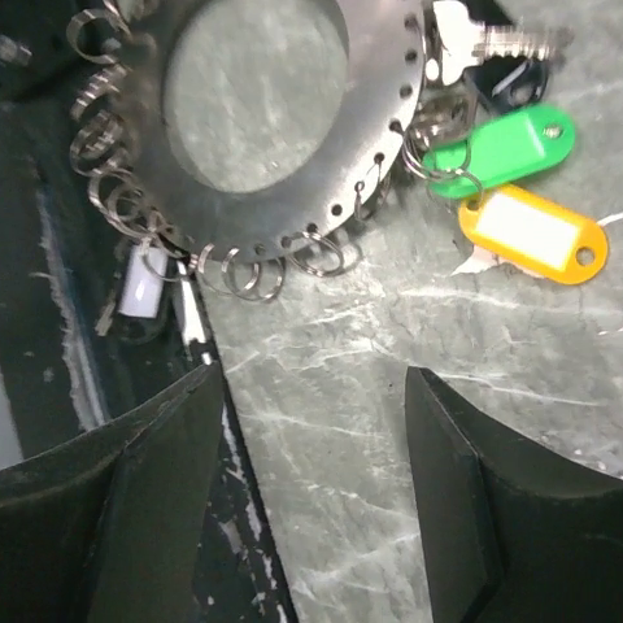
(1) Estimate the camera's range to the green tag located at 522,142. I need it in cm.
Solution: 17.8 centimetres.
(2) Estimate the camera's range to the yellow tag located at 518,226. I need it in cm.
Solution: 17.9 centimetres.
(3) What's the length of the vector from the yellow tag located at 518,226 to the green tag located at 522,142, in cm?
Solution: 2.7 centimetres.
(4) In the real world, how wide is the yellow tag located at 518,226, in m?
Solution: 0.022 metres.
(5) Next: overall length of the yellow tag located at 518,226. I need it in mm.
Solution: 48 millimetres.
